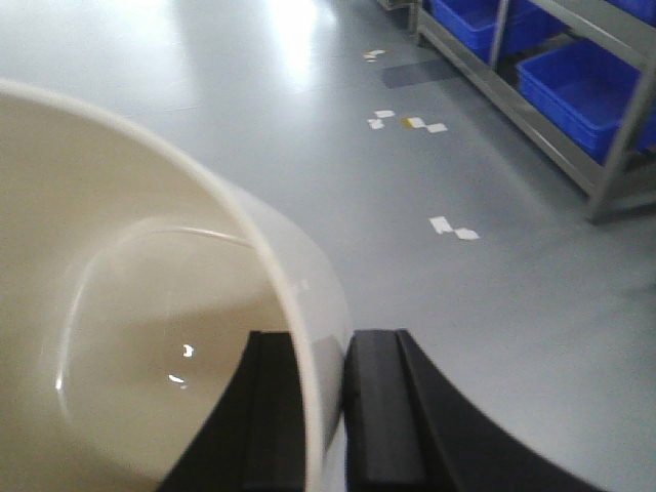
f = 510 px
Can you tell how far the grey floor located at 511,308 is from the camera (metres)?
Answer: 1.267 m
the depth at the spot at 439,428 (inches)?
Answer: 3.0 in
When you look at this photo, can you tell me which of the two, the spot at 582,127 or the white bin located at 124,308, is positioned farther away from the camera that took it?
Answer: the spot at 582,127
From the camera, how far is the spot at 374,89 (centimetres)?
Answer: 207.8 cm
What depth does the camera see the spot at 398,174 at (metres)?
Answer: 1.677 m
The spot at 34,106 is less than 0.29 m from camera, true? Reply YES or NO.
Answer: YES
